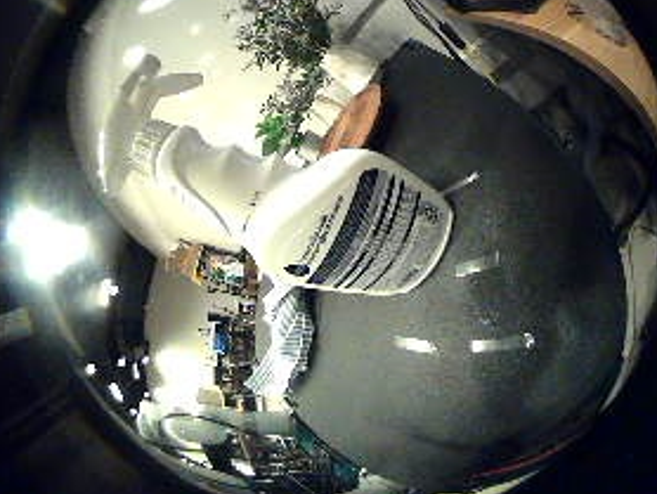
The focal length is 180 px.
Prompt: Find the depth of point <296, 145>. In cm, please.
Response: It's about 46.1 cm away.

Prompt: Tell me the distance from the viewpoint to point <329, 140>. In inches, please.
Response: 16.5 in or so.

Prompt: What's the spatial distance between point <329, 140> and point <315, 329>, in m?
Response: Just about 0.444 m.

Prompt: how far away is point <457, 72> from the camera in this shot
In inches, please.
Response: I'd say 4.9 in.

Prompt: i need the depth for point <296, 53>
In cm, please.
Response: Point <296, 53> sits about 23.1 cm away.

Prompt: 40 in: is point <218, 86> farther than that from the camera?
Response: no

